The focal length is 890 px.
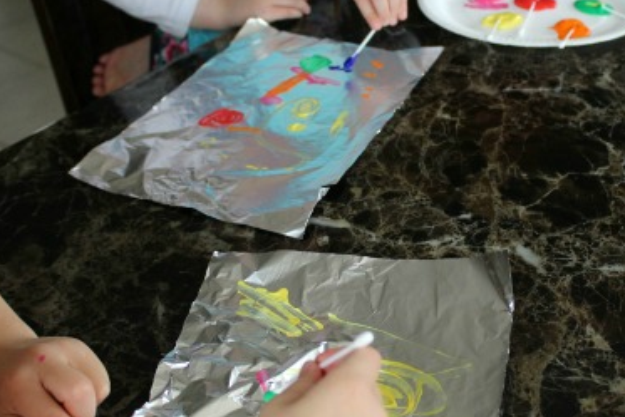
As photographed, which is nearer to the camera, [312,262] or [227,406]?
[227,406]

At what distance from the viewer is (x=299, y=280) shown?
0.66m

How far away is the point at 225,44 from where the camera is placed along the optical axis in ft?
3.21

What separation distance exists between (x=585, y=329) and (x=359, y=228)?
199 mm

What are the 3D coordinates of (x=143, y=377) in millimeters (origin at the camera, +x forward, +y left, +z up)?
(598, 112, -112)

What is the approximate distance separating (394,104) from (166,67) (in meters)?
0.25

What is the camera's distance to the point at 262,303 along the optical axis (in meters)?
0.64

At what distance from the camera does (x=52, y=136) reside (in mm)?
852

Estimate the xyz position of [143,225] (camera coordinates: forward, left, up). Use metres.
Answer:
(0.74, 0.14, -0.01)

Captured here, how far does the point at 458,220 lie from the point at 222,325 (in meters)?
0.21

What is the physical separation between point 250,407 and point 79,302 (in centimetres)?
18

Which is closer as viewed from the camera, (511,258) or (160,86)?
(511,258)

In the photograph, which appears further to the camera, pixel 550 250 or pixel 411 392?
pixel 550 250

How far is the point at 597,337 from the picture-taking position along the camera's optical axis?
1.93 feet

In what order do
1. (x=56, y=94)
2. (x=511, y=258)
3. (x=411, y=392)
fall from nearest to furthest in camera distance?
(x=411, y=392) < (x=511, y=258) < (x=56, y=94)

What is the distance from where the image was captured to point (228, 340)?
2.00ft

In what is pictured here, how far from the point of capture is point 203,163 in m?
0.79

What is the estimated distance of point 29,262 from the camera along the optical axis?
0.71m

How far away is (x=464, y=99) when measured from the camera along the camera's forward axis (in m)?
0.86

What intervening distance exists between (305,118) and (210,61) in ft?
0.52

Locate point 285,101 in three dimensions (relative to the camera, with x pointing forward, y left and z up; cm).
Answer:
(87, 3, 10)

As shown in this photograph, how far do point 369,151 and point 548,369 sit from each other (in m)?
0.29

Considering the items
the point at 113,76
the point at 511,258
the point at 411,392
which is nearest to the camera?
the point at 411,392
